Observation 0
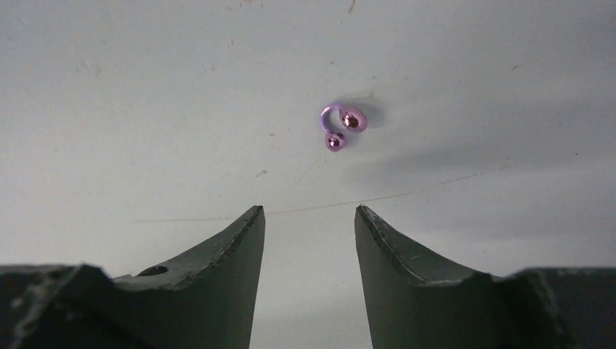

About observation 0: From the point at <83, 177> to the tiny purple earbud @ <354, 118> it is 17.2 centimetres.
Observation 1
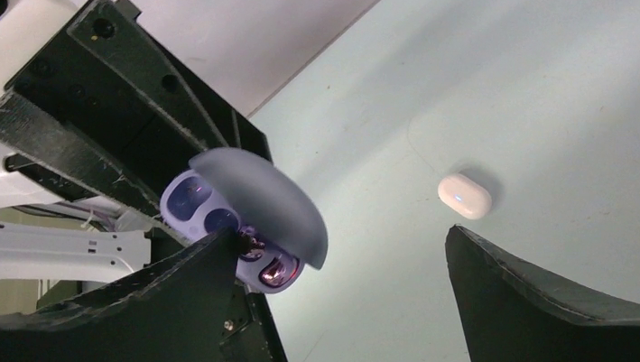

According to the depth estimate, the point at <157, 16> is 61.7 centimetres from the camera.
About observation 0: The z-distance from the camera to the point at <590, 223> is 23.8 centimetres.
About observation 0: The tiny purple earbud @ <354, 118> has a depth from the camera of 19.0 centimetres.
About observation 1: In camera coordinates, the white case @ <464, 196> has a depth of 43.8 centimetres.
